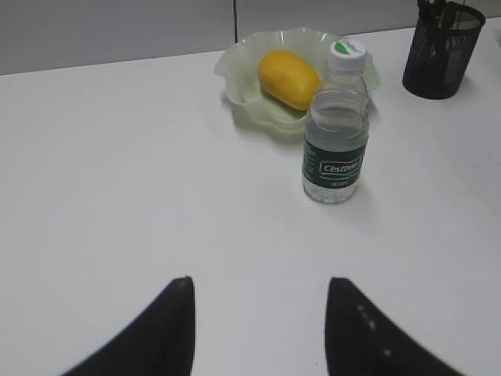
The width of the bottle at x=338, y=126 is 57 millimeters.
